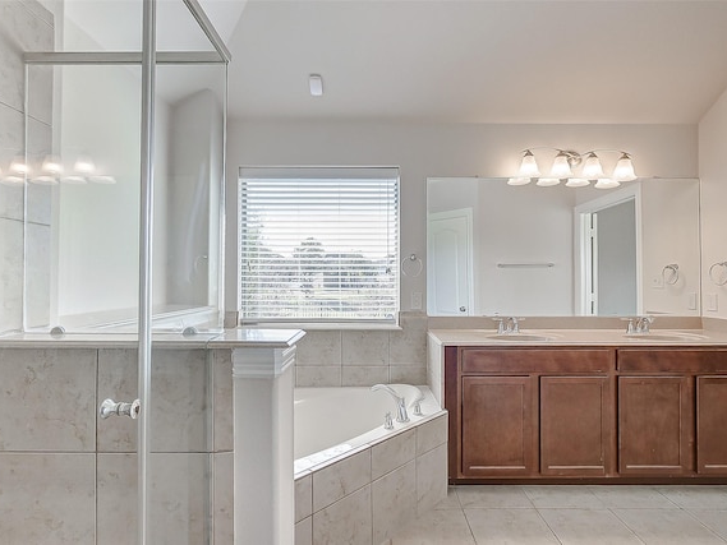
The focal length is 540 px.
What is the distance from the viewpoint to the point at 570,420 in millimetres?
2986

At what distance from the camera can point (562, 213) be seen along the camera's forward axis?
3585 millimetres

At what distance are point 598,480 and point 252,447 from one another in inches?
92.1

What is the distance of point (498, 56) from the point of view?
10.2 ft

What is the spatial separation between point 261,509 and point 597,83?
3.06m

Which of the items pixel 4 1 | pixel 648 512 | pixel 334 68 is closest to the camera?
pixel 4 1

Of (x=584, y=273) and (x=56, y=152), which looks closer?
(x=56, y=152)

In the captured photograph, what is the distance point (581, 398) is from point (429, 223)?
1.42m

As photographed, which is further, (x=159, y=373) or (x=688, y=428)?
(x=688, y=428)

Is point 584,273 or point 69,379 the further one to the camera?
point 584,273

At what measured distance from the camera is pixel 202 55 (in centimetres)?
204

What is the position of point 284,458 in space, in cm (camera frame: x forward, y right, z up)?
(159, -23, -55)

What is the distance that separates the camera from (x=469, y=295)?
3595mm

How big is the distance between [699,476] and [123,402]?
307 centimetres

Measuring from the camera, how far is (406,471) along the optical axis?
8.44 feet

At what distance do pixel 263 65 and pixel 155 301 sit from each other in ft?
6.77

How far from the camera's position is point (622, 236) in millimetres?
3584

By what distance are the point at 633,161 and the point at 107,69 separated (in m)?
3.24

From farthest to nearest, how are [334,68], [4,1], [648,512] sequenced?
[334,68] → [648,512] → [4,1]

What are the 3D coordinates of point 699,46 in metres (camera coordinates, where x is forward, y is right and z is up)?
(3.03, 1.92, 1.29)

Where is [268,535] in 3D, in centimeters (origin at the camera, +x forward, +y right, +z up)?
(152, -27, -75)

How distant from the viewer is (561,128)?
11.7ft

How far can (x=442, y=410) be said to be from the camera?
292 centimetres
